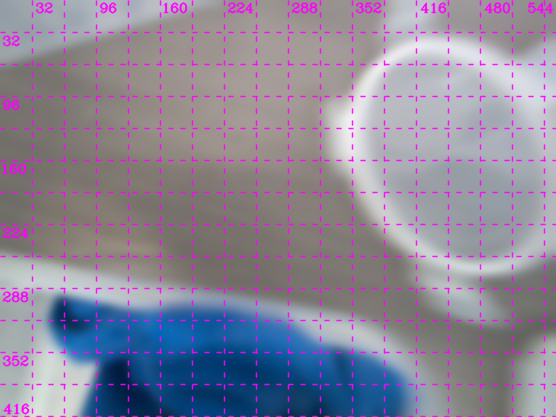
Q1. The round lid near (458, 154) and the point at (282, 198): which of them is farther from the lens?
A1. the round lid near (458, 154)

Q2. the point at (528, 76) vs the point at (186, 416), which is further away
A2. the point at (528, 76)

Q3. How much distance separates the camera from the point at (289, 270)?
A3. 179 millimetres

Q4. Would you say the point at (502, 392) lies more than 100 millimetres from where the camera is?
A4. yes

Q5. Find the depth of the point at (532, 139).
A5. 235 millimetres

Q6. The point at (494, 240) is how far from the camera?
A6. 212 millimetres

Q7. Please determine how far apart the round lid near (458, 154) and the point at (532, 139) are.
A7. 56 millimetres

